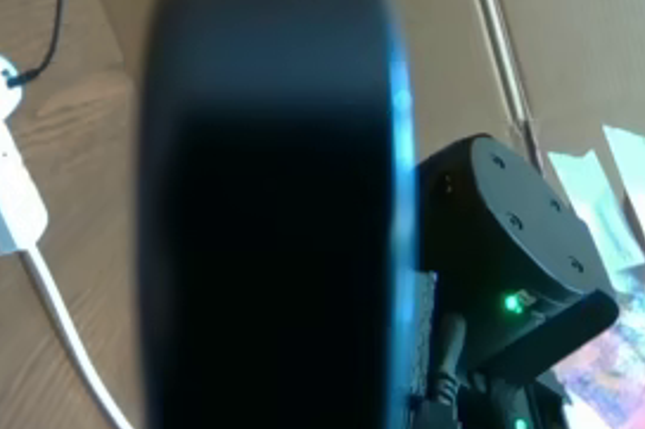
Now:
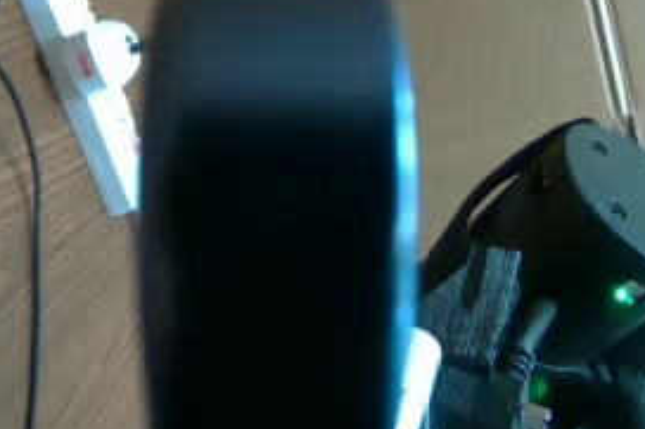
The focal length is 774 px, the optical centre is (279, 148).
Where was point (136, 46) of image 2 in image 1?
[15, 79]
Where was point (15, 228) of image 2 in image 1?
out of view
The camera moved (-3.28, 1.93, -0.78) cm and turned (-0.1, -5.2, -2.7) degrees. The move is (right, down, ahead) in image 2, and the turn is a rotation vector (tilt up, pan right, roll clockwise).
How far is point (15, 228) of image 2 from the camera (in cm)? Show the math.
Same point in image 1: out of view, so can't triangulate
Depth ~ 51.2 cm
